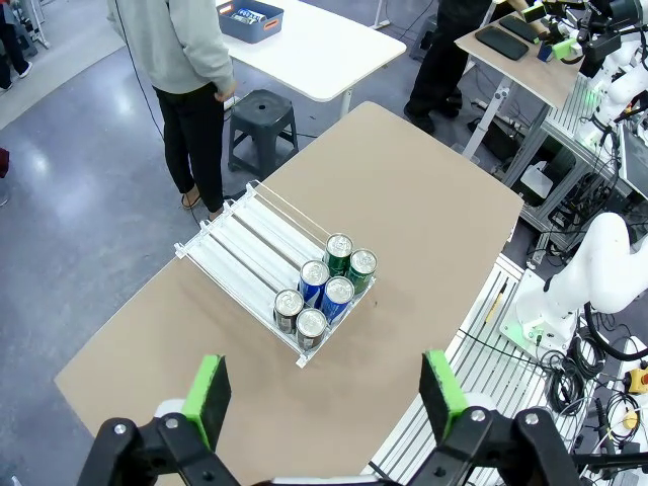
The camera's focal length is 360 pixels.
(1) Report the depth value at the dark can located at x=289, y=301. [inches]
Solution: The depth is 24.9 inches.
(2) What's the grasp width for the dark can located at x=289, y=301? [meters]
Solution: Probably around 0.044 meters.
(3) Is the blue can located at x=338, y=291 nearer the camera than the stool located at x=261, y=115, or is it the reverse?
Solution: The blue can, I think.
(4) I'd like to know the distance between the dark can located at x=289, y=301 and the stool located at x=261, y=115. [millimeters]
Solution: Roughly 1320 millimeters in a straight line.
